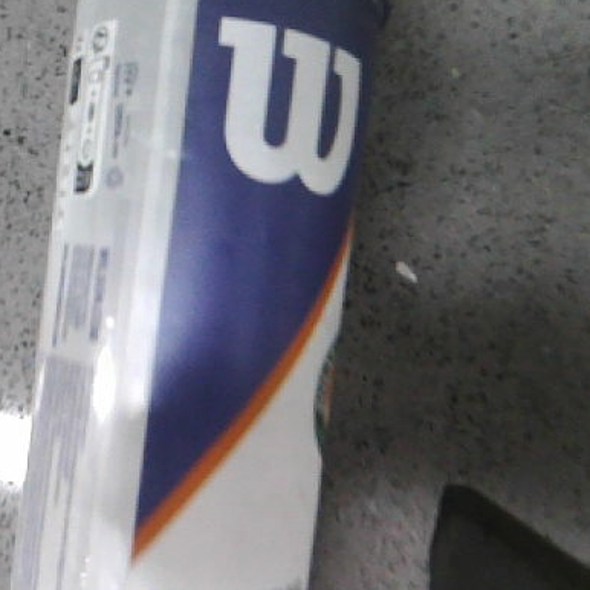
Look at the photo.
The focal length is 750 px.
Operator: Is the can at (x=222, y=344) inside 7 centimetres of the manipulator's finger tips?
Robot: Yes.
